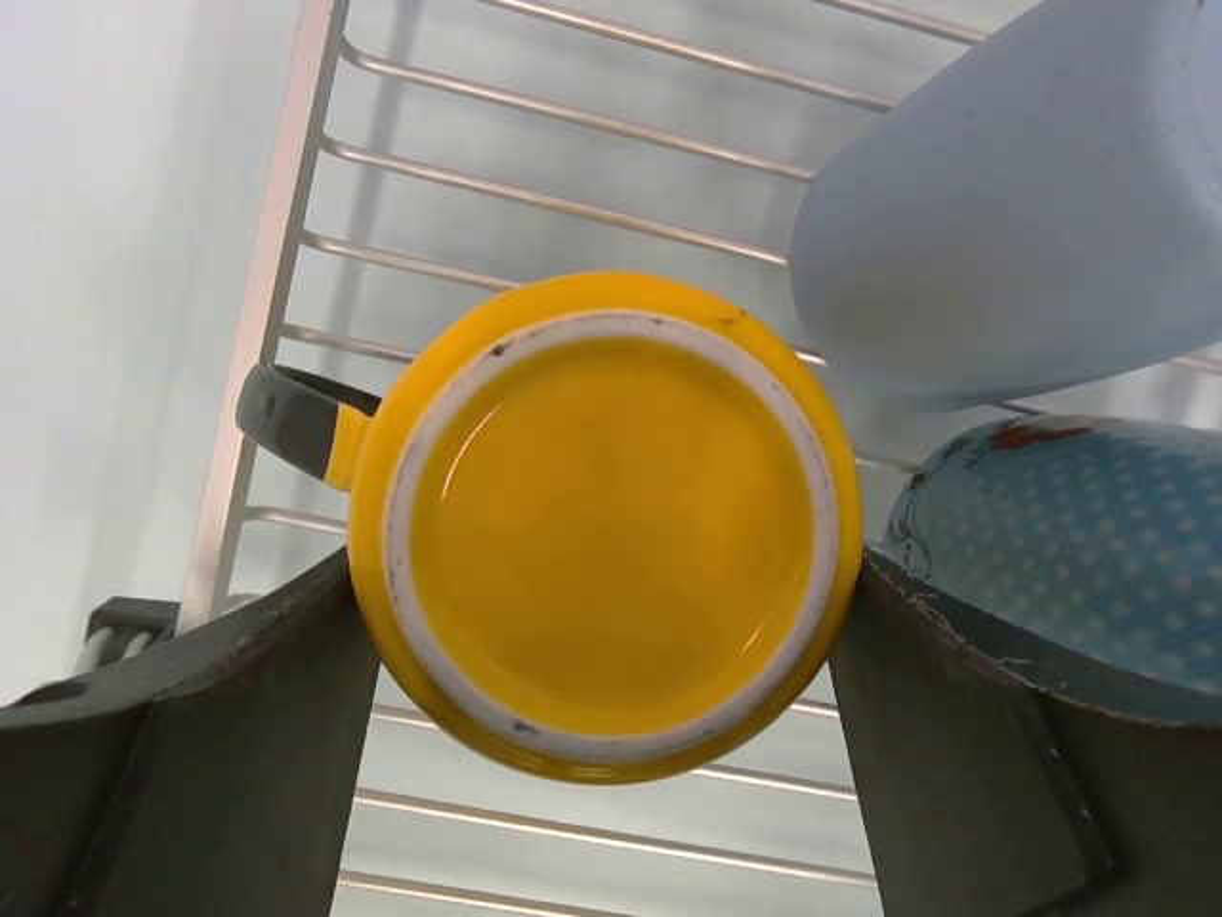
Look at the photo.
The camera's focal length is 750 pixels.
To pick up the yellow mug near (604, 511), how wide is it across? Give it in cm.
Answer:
8.1 cm
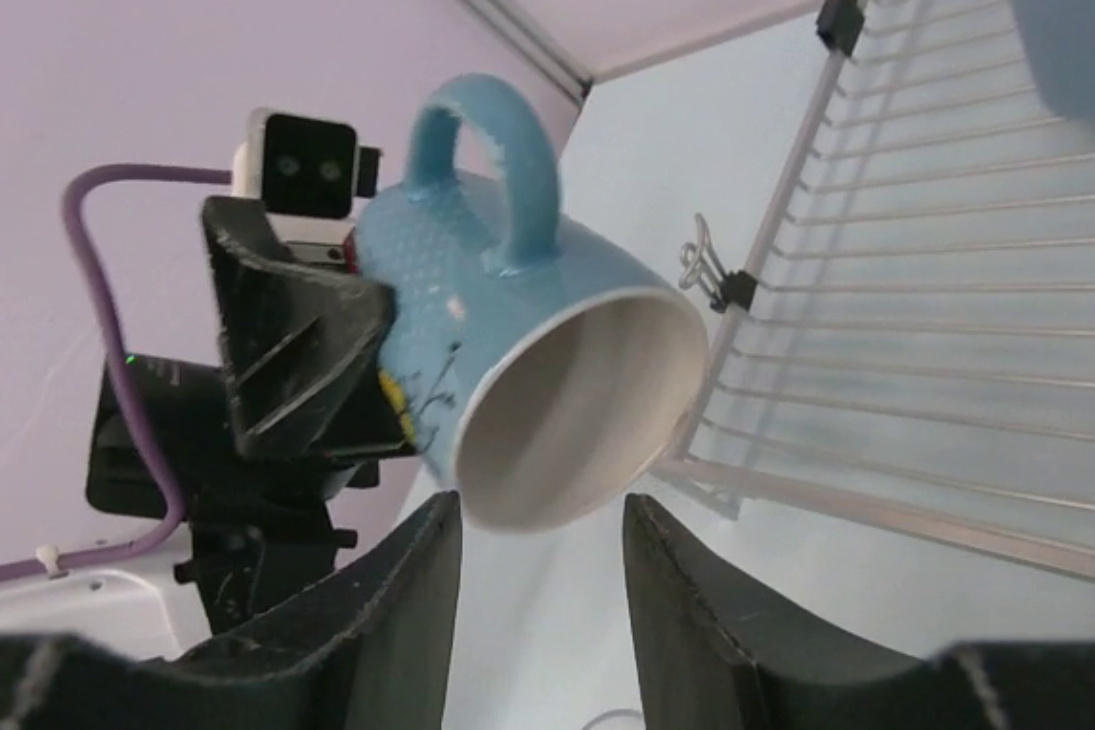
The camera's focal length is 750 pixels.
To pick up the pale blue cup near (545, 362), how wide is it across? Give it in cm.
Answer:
6.9 cm
